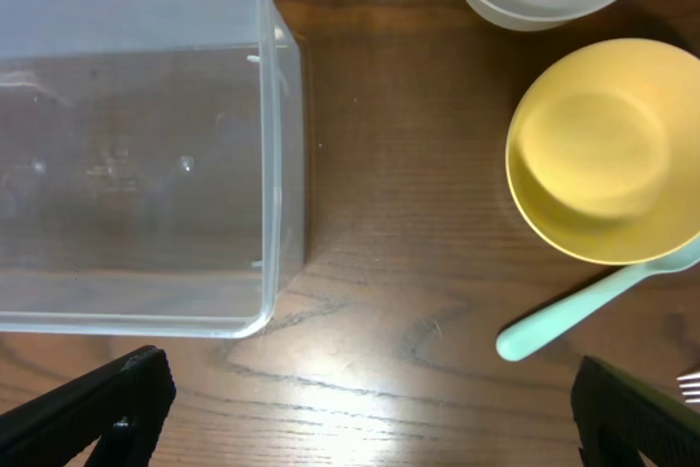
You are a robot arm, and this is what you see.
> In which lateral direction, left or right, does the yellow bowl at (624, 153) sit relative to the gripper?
Right, as far as I can tell.
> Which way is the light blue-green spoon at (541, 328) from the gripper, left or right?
Right, I think.
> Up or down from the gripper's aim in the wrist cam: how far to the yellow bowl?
Should be 0.7 cm up.
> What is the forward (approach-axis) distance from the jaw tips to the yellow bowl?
Roughly 18.9 cm.
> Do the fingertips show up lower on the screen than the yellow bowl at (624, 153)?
Yes.
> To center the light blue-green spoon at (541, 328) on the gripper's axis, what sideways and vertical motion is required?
Go 11.4 cm right and 10.1 cm down.
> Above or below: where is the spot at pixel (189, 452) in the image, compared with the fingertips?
In the image, the spot at pixel (189, 452) is below the fingertips.
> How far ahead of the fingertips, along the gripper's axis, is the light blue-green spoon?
I'd say 15.3 cm.
